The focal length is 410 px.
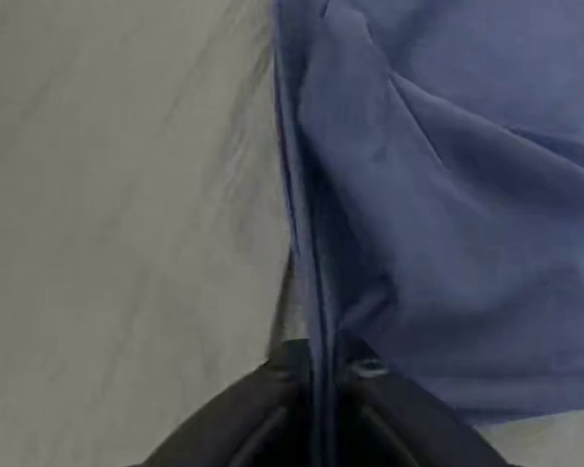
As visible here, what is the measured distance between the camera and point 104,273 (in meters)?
0.130

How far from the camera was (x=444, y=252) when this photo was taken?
15.6cm

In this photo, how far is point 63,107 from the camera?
0.142m

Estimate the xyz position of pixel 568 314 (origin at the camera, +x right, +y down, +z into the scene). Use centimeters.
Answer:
(12.8, 4.2, 16.5)

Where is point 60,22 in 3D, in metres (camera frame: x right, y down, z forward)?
(-0.107, -0.090, 0.152)

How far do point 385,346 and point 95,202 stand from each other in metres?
0.116

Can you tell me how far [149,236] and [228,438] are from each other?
0.267 feet

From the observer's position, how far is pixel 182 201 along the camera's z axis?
0.458 ft

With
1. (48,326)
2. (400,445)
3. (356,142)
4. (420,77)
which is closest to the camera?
(400,445)

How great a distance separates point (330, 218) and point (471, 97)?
0.314ft

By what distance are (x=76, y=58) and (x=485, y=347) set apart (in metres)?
0.210

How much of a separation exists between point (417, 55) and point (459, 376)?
0.147 meters

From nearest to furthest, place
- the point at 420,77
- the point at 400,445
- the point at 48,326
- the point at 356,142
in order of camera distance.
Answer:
the point at 400,445
the point at 48,326
the point at 356,142
the point at 420,77

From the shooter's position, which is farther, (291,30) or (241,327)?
(291,30)

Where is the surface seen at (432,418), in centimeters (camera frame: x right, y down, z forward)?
(2.7, 3.7, 7.4)

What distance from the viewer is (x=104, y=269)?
13.1 cm

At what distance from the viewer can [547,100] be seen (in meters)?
0.186

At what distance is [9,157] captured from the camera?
0.135 m

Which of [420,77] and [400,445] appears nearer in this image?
[400,445]

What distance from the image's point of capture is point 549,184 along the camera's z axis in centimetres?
17.1

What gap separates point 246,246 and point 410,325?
68 millimetres

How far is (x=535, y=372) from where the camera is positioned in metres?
0.163

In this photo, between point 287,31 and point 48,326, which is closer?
point 48,326
